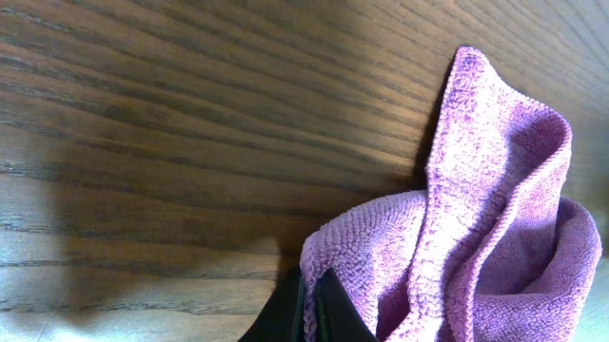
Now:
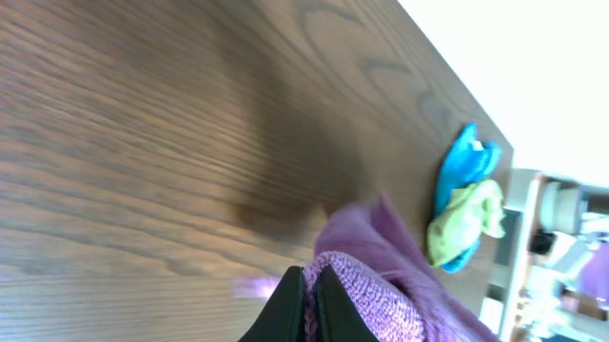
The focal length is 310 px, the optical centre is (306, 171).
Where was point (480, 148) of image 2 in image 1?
out of view
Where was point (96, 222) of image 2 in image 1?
[46, 312]
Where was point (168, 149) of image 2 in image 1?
[196, 116]
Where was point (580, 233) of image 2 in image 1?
out of view
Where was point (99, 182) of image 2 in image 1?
[30, 218]
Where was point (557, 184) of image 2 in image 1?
out of view
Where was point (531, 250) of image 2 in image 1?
out of view
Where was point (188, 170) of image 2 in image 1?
[248, 160]
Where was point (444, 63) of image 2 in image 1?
out of view
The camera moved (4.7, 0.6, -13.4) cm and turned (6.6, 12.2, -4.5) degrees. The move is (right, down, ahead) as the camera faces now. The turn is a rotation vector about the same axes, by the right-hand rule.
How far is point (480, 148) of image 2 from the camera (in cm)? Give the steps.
Match in image 1: out of view, so can't triangulate
Depth by eye: about 58.4 cm
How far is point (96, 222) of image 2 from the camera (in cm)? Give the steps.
Match in image 1: (46, 312)
Lens distortion: small
Corrected for the turn = (46, 312) rotated by (-6.6, -12.2, 4.5) degrees = (-138, 372)
Disparity in x = -138 - 96 = -234 px
Pixels from centre = -138 - 306 = -444 px
Depth = (focal length * move right - pixels from centre * move ahead) / disparity = (310 * 4.7 - (-444) * (-13.4)) / (-234) = (1457 - 5949.6) / (-234) = -4492.6 / (-234) = 19.2 cm
